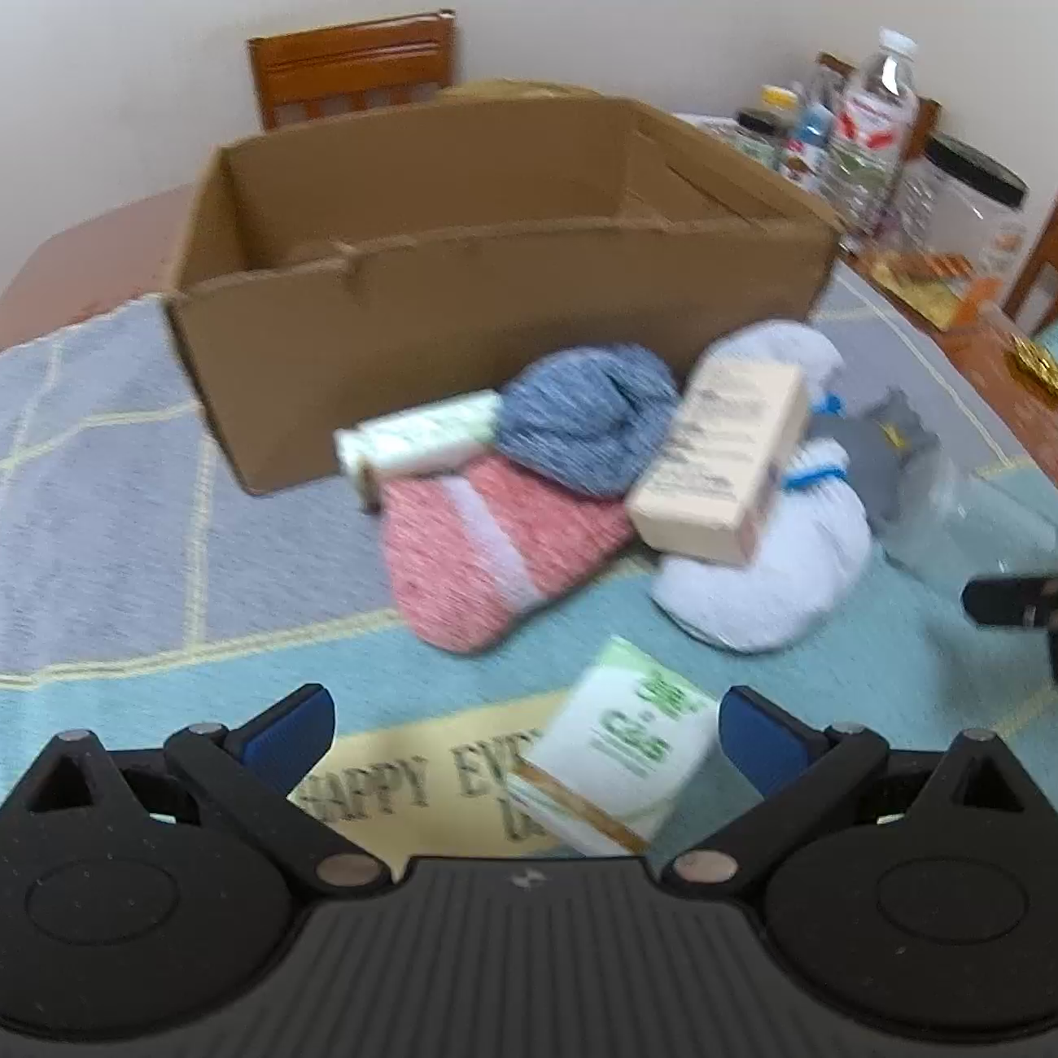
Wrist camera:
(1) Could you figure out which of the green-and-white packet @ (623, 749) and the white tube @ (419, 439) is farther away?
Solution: I'd go with the white tube.
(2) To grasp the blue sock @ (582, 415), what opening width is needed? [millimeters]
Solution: 53 mm or so.
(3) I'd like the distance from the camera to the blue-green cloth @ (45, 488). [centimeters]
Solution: Approximately 24.5 cm.
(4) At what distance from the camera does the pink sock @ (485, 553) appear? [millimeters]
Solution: Close to 196 mm.
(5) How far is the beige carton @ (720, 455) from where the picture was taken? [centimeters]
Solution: I'd say 19.2 cm.
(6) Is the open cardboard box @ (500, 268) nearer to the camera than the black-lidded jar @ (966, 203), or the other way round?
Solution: I'd say the open cardboard box.
